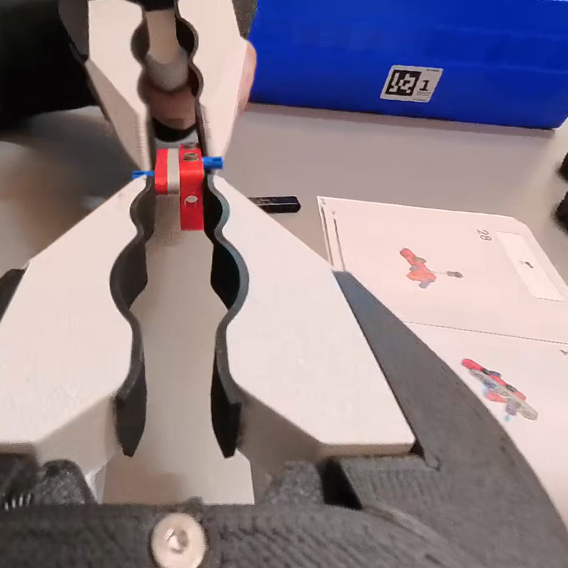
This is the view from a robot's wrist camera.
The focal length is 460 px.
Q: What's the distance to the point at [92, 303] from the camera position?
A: 81mm
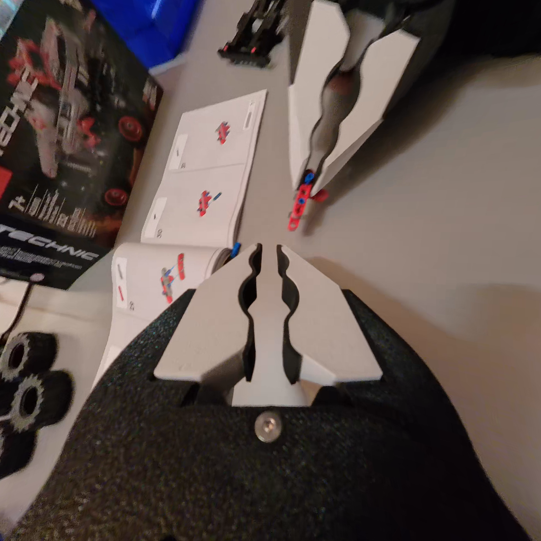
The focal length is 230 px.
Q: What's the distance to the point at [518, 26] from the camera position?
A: 165mm
